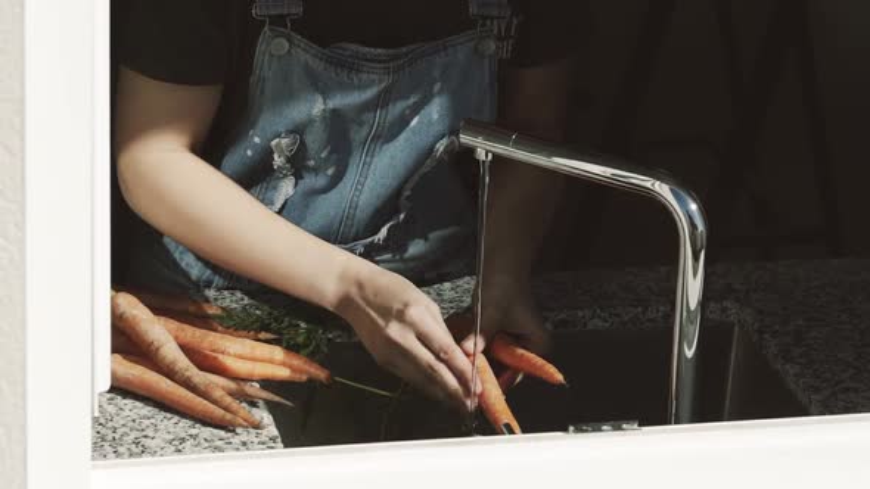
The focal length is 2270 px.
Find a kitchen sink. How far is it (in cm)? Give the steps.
Pixel: (543, 407)
Opposite edges: (273, 411), (773, 371)
Size in pixels = √((773 - 273)² + (411 - 371)²) = 502 px
Real size ≈ 47.9 cm
Depth = focal length · real size / size in pixels = 2270 · 47.9 / 502 = 216.6 cm
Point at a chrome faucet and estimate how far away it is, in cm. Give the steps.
Pixel: (636, 184)
Opposite edges: (468, 120), (692, 417)
Size in pixels = √((692 - 468)² + (417 - 120)²) = 372 px
Real size ≈ 29.3 cm
Depth = focal length · real size / size in pixels = 2270 · 29.3 / 372 = 178.8 cm
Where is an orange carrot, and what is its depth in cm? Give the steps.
Pixel: (223, 383)
Opposite edges: (124, 355), (292, 404)
Size in pixels = √((292 - 124)² + (404 - 355)²) = 175 px
Real size ≈ 15.1 cm
Depth = focal length · real size / size in pixels = 2270 · 15.1 / 175 = 195.9 cm
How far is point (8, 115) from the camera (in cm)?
145.4
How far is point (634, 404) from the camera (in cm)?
220.0
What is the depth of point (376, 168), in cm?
221.0
